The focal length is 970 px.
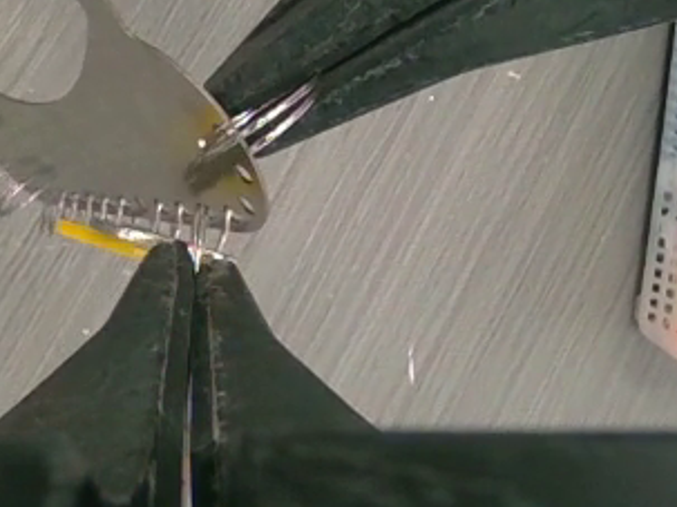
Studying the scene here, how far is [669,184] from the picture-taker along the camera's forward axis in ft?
2.254

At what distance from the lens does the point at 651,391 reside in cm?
75.3

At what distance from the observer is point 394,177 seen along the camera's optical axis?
1.850 feet

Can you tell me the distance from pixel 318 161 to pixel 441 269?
0.387 feet

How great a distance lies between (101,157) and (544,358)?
0.538 meters

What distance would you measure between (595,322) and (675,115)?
151 millimetres

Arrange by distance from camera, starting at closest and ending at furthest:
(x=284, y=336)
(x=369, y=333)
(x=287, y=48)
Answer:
1. (x=287, y=48)
2. (x=284, y=336)
3. (x=369, y=333)

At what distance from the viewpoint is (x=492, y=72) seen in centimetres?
59.3

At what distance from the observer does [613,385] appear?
72.5 cm

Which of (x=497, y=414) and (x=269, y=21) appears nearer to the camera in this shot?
(x=269, y=21)

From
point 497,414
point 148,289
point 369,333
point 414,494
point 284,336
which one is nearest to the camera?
point 414,494

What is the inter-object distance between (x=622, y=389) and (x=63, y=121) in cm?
62.0

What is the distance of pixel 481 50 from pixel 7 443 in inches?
4.63

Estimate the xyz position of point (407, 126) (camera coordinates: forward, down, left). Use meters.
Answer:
(0.562, -0.074, -0.038)

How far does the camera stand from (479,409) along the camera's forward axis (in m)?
0.652

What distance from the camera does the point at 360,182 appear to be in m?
0.552

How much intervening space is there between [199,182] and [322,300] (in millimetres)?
388

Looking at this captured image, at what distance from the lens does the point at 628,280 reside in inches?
28.03

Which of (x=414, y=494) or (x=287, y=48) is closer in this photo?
(x=414, y=494)

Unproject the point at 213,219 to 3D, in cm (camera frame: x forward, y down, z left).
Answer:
(17.1, -0.6, 2.2)

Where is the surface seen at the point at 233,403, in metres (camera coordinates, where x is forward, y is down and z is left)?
(0.087, 0.013, 0.010)

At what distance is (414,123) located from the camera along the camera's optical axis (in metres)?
0.564
